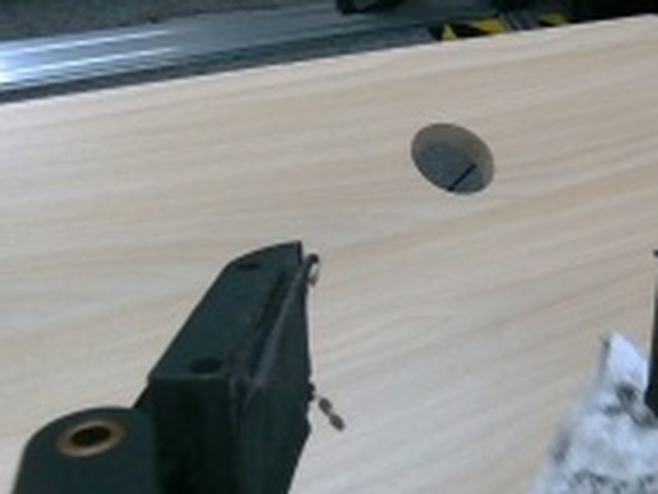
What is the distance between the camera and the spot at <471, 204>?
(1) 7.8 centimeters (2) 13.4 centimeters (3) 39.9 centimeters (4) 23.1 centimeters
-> 3
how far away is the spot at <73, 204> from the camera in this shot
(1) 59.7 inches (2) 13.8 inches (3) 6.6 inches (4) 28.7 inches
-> 2
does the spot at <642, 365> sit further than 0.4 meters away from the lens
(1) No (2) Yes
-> 1
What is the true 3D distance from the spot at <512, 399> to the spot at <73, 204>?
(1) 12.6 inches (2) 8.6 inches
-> 2
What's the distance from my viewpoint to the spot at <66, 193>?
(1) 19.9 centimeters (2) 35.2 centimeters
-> 2
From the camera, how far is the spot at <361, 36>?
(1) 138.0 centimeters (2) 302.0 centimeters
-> 1
